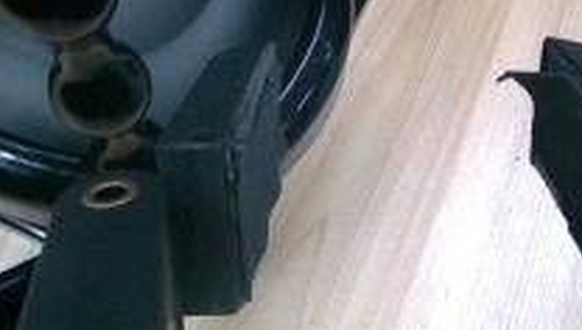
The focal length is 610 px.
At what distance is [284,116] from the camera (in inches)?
5.98

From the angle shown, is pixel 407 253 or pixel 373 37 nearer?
pixel 407 253

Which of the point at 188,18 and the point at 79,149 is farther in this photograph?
the point at 188,18

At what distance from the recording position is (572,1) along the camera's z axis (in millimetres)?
302

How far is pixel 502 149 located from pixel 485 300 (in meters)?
0.068

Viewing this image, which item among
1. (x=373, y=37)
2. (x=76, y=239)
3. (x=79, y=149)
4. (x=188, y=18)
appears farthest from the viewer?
(x=373, y=37)

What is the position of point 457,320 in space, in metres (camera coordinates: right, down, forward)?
(0.066, 0.061, 0.238)

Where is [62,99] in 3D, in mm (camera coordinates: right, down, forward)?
(-36, -11, 101)

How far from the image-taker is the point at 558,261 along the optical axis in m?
0.248

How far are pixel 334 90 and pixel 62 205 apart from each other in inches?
3.76

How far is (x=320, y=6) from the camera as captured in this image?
0.159 metres

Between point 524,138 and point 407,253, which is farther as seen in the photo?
point 524,138

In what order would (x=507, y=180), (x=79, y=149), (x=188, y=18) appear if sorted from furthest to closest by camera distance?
(x=507, y=180) → (x=188, y=18) → (x=79, y=149)

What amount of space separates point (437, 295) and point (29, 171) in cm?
16.5

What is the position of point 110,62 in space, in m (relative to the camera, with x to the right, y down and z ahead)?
(-0.028, -0.016, 0.097)

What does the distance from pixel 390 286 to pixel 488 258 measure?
0.043m

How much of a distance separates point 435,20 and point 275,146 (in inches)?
8.43

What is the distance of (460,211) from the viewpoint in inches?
10.05

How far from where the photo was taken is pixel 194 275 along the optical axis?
0.285 feet

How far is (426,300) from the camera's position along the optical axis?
0.241 meters

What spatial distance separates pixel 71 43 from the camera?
0.088 m

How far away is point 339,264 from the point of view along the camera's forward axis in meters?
0.245

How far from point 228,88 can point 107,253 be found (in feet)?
0.115
